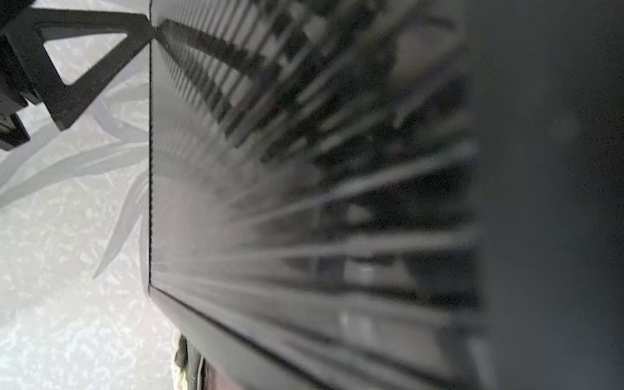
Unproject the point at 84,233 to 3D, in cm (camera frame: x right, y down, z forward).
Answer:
(-30.3, 4.9, 55.2)

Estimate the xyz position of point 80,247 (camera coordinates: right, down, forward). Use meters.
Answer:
(-0.307, 0.066, 0.552)

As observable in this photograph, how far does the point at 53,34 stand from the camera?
245mm

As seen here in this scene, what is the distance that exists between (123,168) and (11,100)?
0.39 meters

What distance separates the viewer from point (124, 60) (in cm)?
25.2

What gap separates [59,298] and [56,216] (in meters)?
0.10

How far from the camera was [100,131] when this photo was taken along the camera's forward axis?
0.55m

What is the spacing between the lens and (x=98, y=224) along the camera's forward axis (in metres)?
0.56

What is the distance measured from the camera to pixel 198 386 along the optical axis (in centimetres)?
42.8

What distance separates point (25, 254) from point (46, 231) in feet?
0.12

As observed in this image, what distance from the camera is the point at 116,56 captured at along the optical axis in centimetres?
24.9

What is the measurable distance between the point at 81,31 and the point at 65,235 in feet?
1.23

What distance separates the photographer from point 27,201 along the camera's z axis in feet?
1.72

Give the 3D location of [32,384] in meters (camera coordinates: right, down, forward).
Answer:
(-0.364, 0.231, 0.541)

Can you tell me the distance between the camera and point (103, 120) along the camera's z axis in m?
0.55

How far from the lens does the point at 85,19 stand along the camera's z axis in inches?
9.54

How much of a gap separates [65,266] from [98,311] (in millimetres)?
72

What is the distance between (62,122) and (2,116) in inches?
1.53
